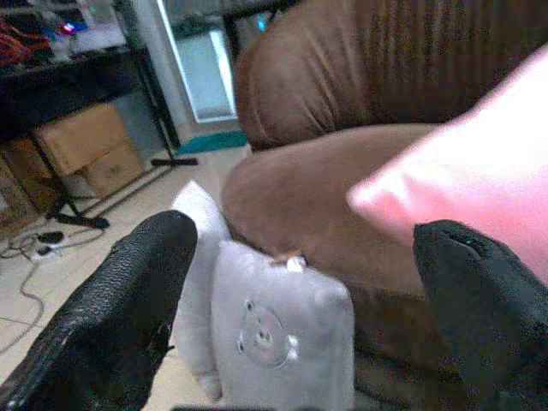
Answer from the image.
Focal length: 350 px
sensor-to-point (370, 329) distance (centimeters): 48.6
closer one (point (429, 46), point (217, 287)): point (217, 287)
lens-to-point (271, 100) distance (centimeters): 82.1
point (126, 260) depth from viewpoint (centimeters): 7.0
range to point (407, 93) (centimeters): 79.9
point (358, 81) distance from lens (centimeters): 84.4
